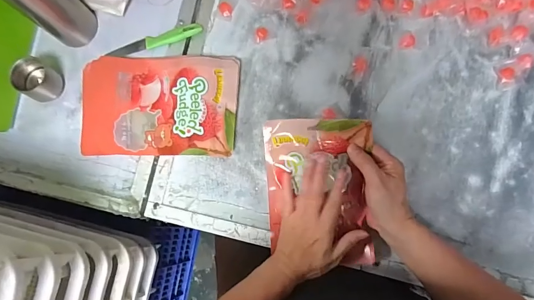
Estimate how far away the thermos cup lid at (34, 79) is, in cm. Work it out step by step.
Endpoints: (13, 64), (60, 95)
Real span: about 9.6 cm
Span in pixels = sqrt((60 - 13)^2 + (95 - 64)^2) = 56 px
Focal length: about 340 px
Distance from the camera = focal length * real span / span in pixels = 340 * 9.6 / 56 = 58.3 cm
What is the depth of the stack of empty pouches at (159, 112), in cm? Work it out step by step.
Endpoints: (82, 105), (237, 105)
Real span: about 25.8 cm
Span in pixels = 237 - 82 = 155 px
Distance from the camera = focal length * real span / span in pixels = 340 * 25.8 / 155 = 56.6 cm
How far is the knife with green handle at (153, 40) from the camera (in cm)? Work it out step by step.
Endpoints: (106, 55), (200, 25)
Real span: about 17.4 cm
Span in pixels = sqrt((200 - 106)^2 + (55 - 25)^2) = 99 px
Distance from the camera = focal length * real span / span in pixels = 340 * 17.4 / 99 = 59.8 cm
